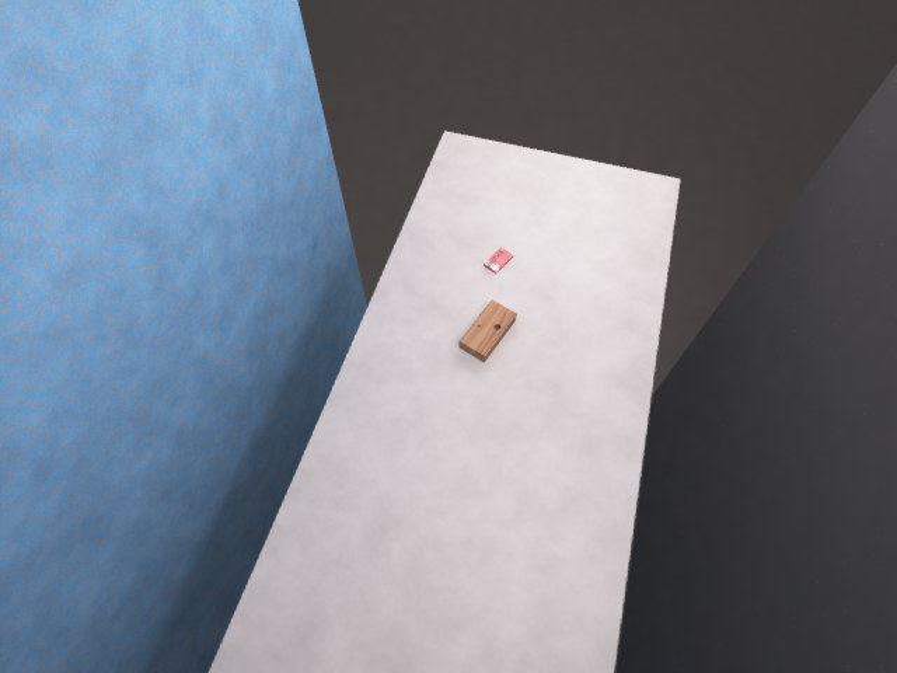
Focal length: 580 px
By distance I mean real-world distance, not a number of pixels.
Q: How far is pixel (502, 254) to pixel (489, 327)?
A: 17.0 cm.
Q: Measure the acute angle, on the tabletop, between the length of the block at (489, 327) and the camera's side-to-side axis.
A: 55°.
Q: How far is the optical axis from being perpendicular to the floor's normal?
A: 60°.
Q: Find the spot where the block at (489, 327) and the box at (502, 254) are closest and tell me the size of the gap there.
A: 7.1 cm.
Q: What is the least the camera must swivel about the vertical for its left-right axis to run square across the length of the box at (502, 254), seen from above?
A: 42°.
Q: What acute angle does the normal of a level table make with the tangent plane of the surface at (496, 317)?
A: 89°.
